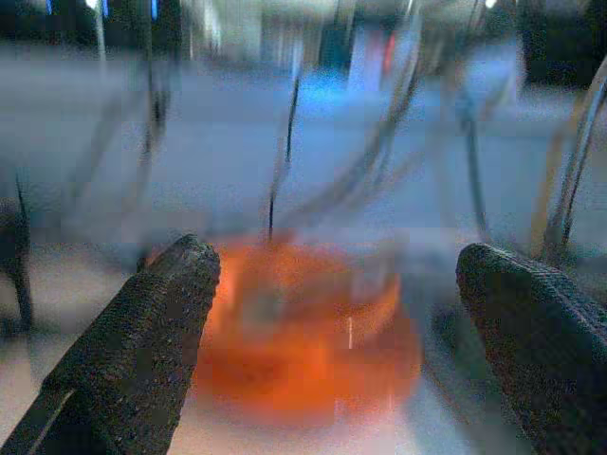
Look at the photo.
From the camera, how far is pixel 285,128 in cm? Round it.
46
Is the separation between pixel 432,372 and the camera under 70 cm? Yes or no?
yes
Distance of pixel 402,117 from the lens in cm? Round it.
47
Let me know the depth of pixel 183,69. In cm, please. Round it.
43
Looking at this photo, is pixel 209,81 farther from the camera than pixel 334,385? Yes or no?
yes
How far away does pixel 433,384 sit from the point where this was shot in cm? Round it.
30
